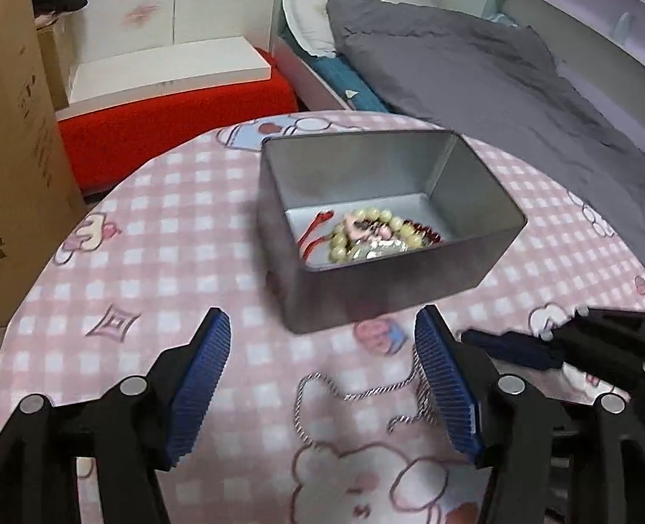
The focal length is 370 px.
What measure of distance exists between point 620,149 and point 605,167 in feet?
0.70

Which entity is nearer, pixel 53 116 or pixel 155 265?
pixel 155 265

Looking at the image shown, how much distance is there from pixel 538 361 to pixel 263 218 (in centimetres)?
17.1

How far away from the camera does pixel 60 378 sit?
0.524ft

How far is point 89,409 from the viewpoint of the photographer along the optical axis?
0.234 feet

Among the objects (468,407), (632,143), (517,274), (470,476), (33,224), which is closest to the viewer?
(468,407)

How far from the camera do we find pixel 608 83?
1.10 meters

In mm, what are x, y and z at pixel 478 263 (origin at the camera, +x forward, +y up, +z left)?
(212, -3, -95)

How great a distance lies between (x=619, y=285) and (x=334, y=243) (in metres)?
0.28

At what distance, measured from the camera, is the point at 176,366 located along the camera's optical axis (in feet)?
0.29

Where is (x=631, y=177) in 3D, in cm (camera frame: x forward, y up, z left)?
(78.5, 21.2, -90.5)

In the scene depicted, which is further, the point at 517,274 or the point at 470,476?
the point at 517,274

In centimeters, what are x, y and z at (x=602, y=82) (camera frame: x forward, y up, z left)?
(112.5, 73.0, -122.1)

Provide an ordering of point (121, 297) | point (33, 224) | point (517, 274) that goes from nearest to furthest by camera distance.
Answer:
point (121, 297) < point (517, 274) < point (33, 224)

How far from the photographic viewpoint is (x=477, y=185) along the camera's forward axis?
0.23 metres

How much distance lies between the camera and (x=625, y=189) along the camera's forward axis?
29.40 inches

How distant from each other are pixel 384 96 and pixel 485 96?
29.8cm

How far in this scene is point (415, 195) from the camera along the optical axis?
29.0 centimetres

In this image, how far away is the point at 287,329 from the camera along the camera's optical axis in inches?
8.17

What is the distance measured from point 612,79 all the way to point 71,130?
1.99 m

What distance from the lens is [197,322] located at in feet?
0.65

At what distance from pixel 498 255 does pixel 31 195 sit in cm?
77.8

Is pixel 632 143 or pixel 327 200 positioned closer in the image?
pixel 327 200
